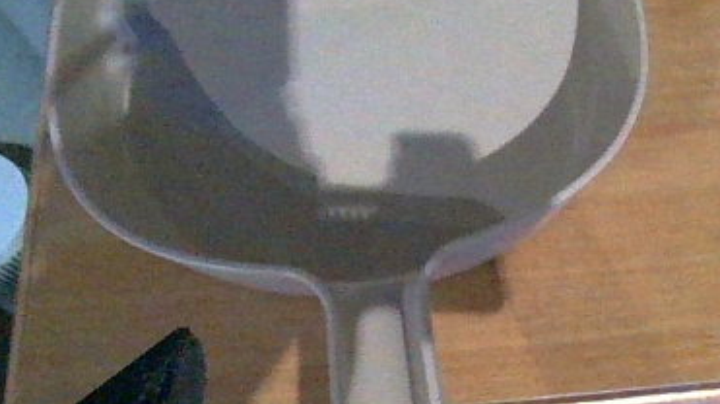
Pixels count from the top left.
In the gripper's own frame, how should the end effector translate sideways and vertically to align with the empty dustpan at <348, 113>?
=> To line the gripper up with the empty dustpan at <348, 113> in its own frame, it should move 0.048 m to the left and 0.063 m down.
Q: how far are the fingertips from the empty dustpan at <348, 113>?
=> The fingertips are 0.240 m from the empty dustpan at <348, 113>.
